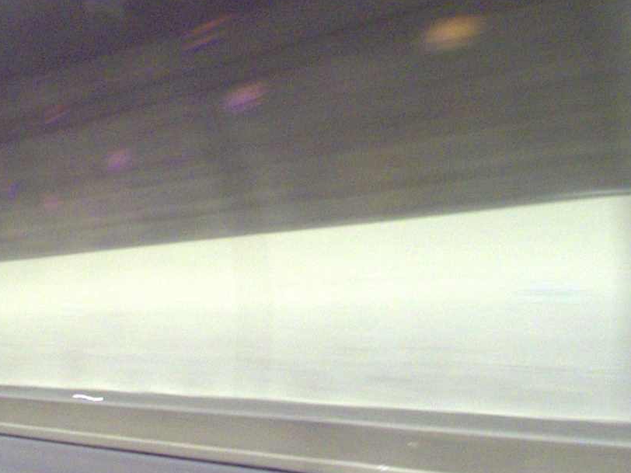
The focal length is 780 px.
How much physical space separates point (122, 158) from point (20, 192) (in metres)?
3.30

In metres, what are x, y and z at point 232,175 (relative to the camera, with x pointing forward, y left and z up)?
(14.11, 1.48, 1.07)

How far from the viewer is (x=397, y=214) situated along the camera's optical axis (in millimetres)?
13067

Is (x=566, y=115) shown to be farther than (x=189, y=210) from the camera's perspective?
No

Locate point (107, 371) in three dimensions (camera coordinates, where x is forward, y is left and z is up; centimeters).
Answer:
(1586, 434, -276)

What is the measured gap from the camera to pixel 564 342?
11.9m

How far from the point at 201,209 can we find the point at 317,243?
2.42 m

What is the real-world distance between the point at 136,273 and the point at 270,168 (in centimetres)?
404

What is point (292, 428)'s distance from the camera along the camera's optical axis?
7753 mm

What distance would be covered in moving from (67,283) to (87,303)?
2.42 ft

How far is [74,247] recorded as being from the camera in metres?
16.6

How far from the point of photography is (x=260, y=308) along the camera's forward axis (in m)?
14.4

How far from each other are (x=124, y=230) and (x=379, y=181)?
5603 mm

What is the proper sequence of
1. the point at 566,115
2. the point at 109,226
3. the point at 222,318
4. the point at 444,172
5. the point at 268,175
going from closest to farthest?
the point at 566,115
the point at 444,172
the point at 268,175
the point at 222,318
the point at 109,226

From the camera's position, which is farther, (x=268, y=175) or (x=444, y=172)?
(x=268, y=175)

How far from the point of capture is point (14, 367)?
17.4 metres

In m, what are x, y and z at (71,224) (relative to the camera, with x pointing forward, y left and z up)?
(16.43, 5.25, 0.31)

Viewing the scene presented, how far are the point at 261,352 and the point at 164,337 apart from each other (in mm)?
2345

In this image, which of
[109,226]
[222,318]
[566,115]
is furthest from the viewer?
[109,226]

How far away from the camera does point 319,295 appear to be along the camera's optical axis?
45.4ft

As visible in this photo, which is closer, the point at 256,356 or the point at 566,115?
the point at 566,115

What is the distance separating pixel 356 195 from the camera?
1327 centimetres

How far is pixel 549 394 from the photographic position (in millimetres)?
11725
